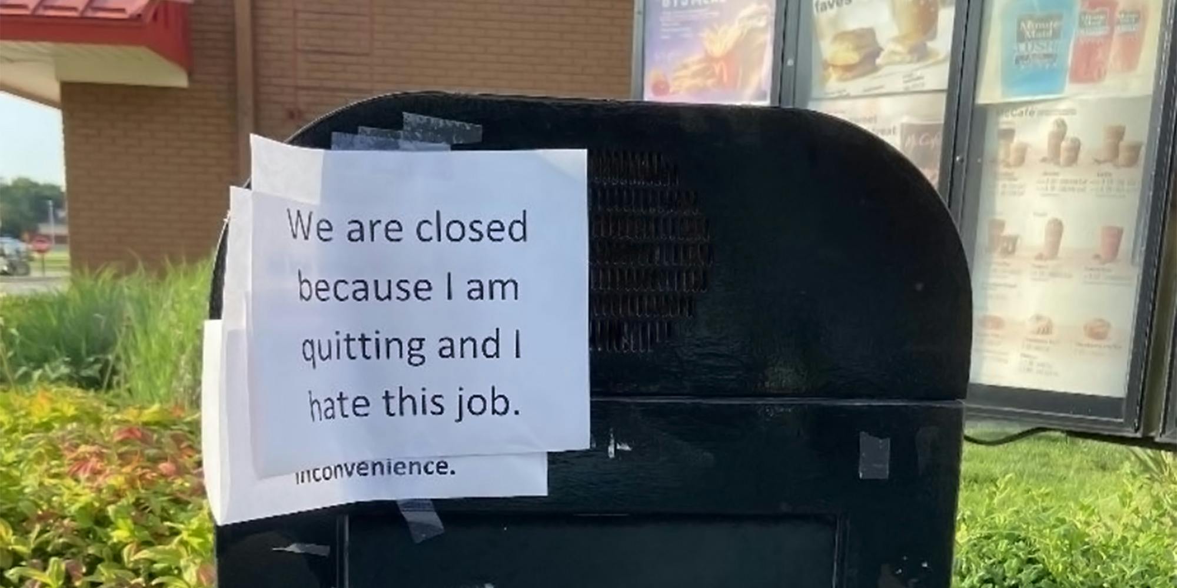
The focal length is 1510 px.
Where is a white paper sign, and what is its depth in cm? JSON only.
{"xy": [325, 480], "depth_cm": 104.2}
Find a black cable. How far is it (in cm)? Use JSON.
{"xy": [1006, 437], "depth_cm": 179.4}
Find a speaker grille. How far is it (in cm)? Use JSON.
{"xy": [640, 249], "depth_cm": 107.7}
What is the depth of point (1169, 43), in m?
1.826
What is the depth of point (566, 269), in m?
1.049
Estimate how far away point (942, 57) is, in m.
2.137
